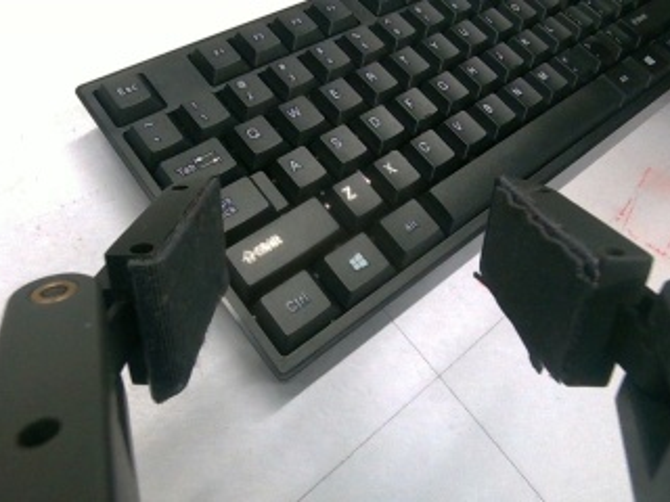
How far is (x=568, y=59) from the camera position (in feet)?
0.684

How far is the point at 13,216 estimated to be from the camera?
150mm

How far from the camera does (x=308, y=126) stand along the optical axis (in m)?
0.164

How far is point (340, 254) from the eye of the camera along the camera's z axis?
145 mm

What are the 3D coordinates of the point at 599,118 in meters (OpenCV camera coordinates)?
(0.114, -0.058, 0.198)

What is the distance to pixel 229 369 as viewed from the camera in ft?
0.457

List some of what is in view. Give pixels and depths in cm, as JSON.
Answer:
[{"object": "keyboard", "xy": [373, 134], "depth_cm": 16.8}]

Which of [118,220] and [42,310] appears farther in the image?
[118,220]

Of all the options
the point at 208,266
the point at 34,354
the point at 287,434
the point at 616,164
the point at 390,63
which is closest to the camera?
the point at 34,354

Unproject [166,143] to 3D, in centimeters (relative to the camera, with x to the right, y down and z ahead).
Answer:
(-5.7, -3.6, 15.1)

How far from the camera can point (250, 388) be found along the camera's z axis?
0.452 feet

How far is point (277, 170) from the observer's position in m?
0.155

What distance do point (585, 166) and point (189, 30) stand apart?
0.190 metres

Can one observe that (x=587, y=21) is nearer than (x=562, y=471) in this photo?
No

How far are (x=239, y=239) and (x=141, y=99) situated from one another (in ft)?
0.207

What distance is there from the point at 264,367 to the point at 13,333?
0.085 metres

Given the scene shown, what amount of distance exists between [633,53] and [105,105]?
24.2cm

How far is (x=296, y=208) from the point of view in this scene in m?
0.149
